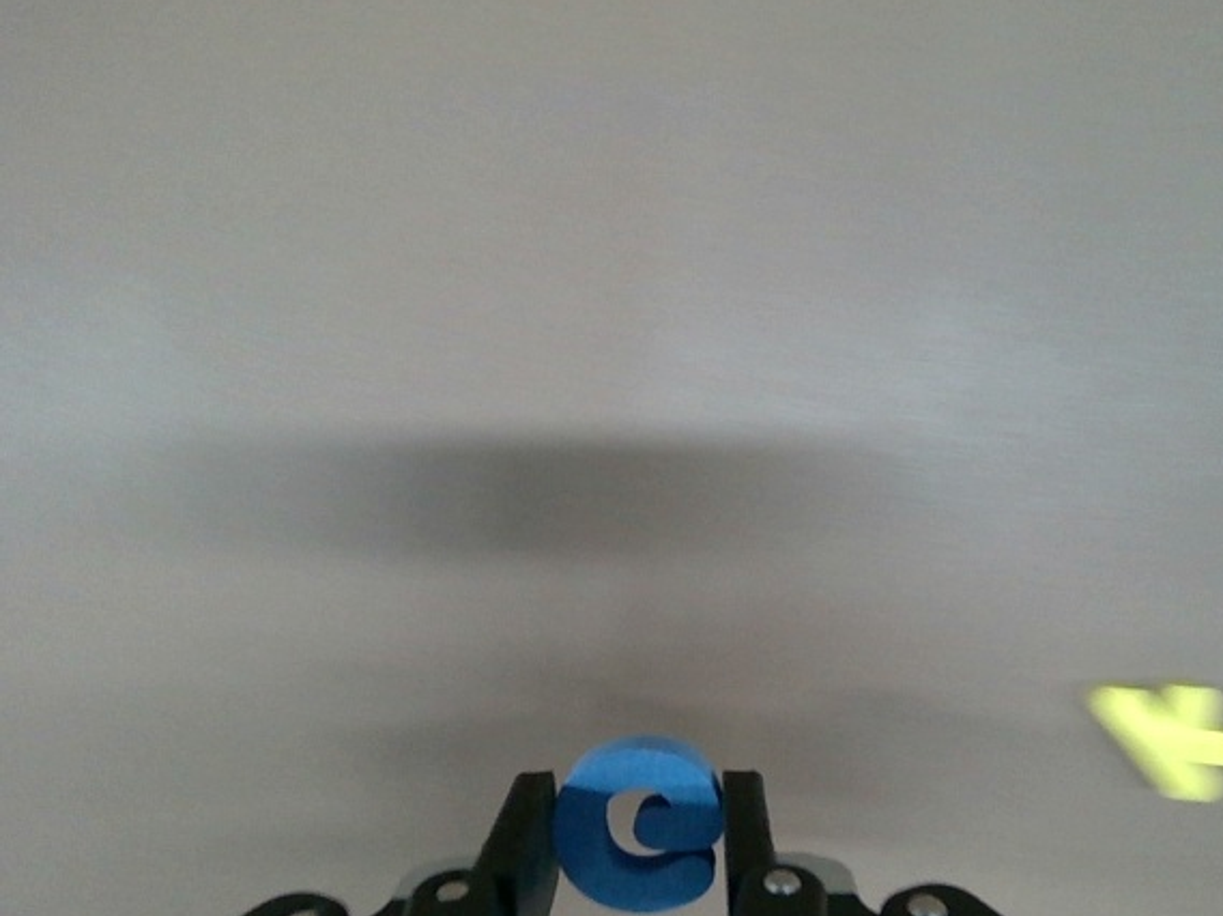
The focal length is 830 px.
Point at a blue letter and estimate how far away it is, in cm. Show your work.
Location: (639, 824)
Edges: (638, 738), (638, 912)
Span in the image = 912 - 738 = 174 px
True span ~ 3.0 cm
Depth = focal length * true span / span in the image = 830 * 3.0 / 174 = 14.3 cm
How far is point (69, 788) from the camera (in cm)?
22.0
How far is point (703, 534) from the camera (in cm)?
20.6
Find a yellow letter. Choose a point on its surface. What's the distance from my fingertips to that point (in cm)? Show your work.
Where the fingertips would meet: pixel (637, 813), depth ~ 16.4 cm
Yellow letter: pixel (1176, 740), depth ~ 19.7 cm
Forward = object depth - fingertip depth = 19.7 - 16.4 = 3.3 cm
Right of the fingertips ~ 12.6 cm
Down from the fingertips ~ -0.5 cm
Total distance = sqrt(forward**2 + right**2 + down**2) = sqrt(3.3**2 + 12.6**2 + (-0.5)**2) = 13.0 cm
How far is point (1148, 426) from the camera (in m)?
0.197
